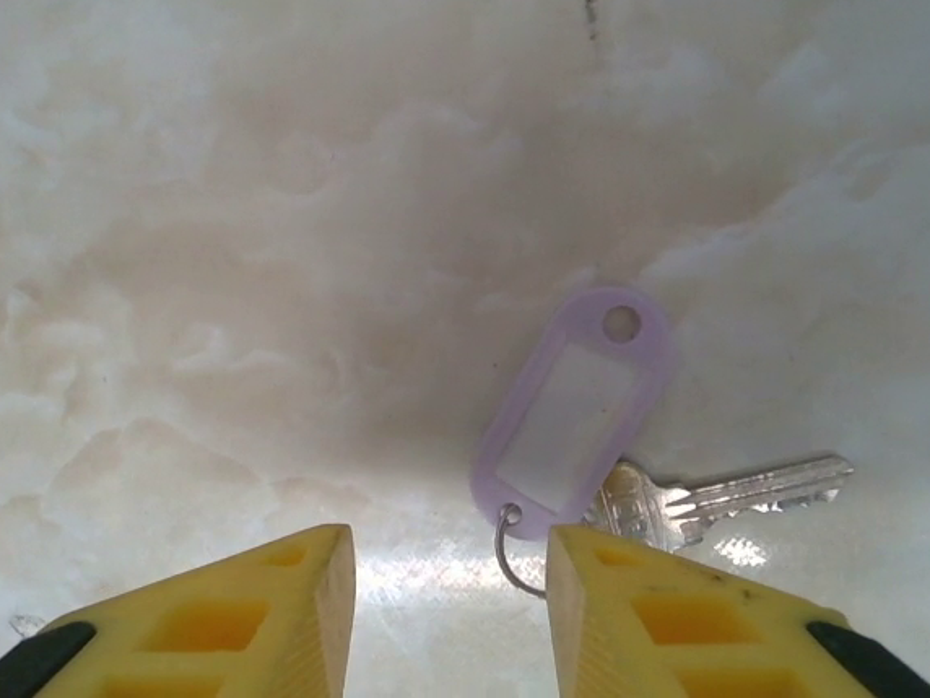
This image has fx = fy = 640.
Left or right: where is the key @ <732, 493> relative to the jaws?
Right
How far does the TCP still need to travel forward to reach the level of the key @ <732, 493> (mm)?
20 millimetres
